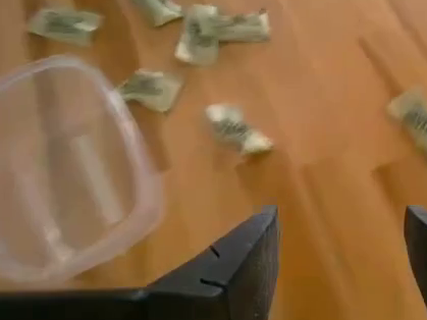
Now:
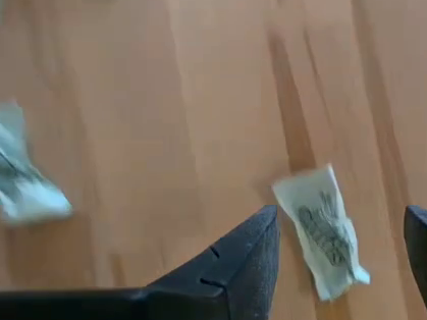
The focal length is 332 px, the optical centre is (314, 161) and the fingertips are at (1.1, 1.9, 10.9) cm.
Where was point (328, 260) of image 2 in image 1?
out of view
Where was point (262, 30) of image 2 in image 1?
[353, 37]
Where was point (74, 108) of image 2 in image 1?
[265, 92]
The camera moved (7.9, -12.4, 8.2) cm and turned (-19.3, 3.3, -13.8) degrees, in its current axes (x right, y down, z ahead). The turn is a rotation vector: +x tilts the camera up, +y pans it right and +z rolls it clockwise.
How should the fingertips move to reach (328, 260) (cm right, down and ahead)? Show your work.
Same point in image 1: out of view, so can't triangulate
Estimated depth: about 15.7 cm
Right of the camera = (x - centre x) * depth / focal length = (328 - 314) * 15.7 / 332 = 0.7 cm
Down from the camera = (y - centre y) * depth / focal length = (260 - 161) * 15.7 / 332 = 4.7 cm
Offset = (right, down, depth) - fingertips = (0.7, 4.7, 15.7) - (1.1, 1.9, 10.9) = (-0.4, 2.8, 4.8) cm
Between the fingers? no
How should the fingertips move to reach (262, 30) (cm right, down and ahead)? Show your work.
Same point in image 1: (353, 37)
Lens distortion: small
Without the rotation = (353, 37) rotated by (19.3, -3.3, 13.8) degrees = (389, -98)
Shift in y = -98 - 30 = -128 px
Pixels from centre = -98 - 161 = -259 px
Depth = (focal length * move down - pixels from centre * move ahead) / shift = (332 * (-12.4) - (-259) * 8.2) / (-128) = (-4116.8 - (-2123.8)) / (-128) = -1993 / (-128) = 15.6 cm
Right of the camera = (x - centre x) * depth / focal length = (262 - 314) * 15.6 / 332 = -2.4 cm
Down from the camera = (y - centre y) * depth / focal length = (30 - 161) * 15.6 / 332 = -6.2 cm
Offset = (right, down, depth) - fingertips = (-2.4, -6.2, 15.6) - (1.1, 1.9, 10.9) = (-3.5, -8.1, 4.7) cm
Between the fingers? no
